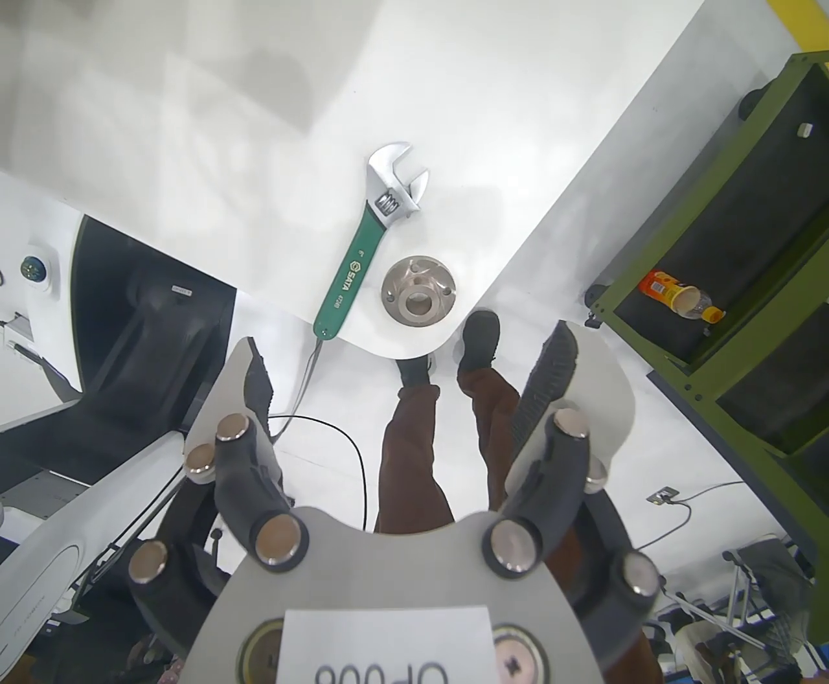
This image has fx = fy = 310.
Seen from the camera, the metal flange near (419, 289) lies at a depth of 23 cm.
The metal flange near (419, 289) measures 5 cm across.
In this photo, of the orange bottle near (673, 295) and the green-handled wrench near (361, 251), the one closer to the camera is the green-handled wrench.
